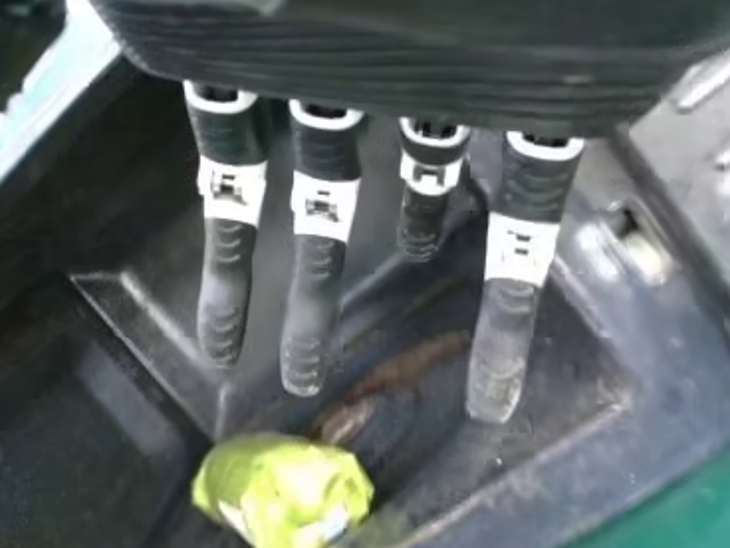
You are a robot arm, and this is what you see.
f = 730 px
Quick sanity check: pixel (42, 471) more than 1 m out from the camera?
A. Yes B. No
-> B
Pixel (90, 195) or pixel (463, 445): which one is nearer the camera?
A. pixel (90, 195) B. pixel (463, 445)
-> B
If I'm looking through this camera, how far away is pixel (264, 499)?
A. 0.591 m B. 1.235 m C. 2.581 m D. 0.282 m
-> D
Say the depth of pixel (631, 513).
A. 0.345 m B. 0.517 m C. 0.230 m D. 0.775 m
-> C
Please tell me the depth of pixel (717, 447) as seen from the camera.
A. 0.213 m B. 1.269 m C. 0.701 m D. 0.387 m
-> A
